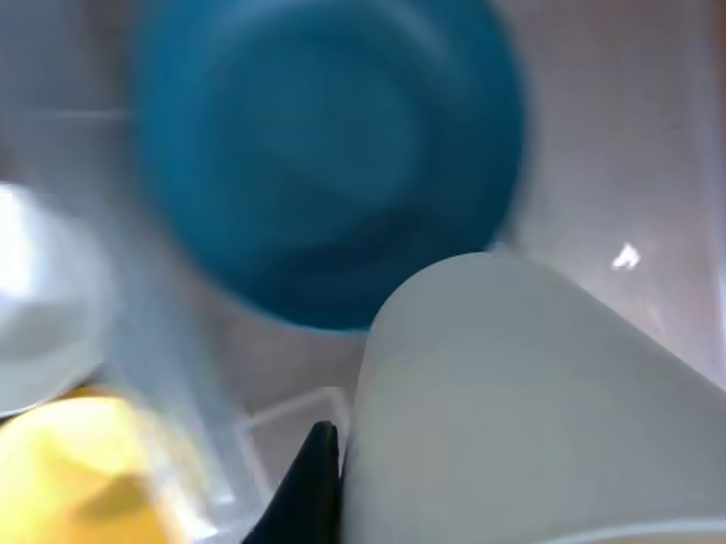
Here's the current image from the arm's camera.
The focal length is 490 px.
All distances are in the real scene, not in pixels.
line length the spot at column 232, row 41 to the spot at column 46, row 289: 179 millimeters
the spot at column 384, row 389 depth from viewpoint: 84 millimeters
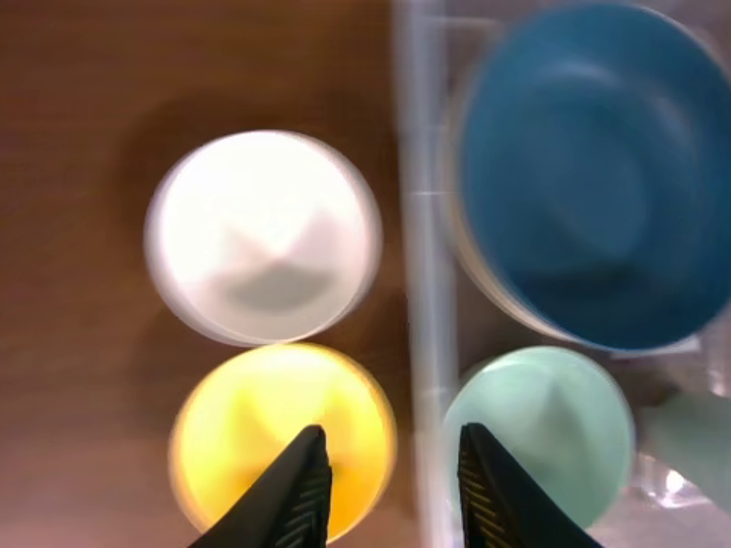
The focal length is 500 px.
line length the spot at column 274, row 259 to the spot at column 600, row 47: 244 millimeters
the spot at column 600, row 47 depth from viewpoint: 294 millimeters
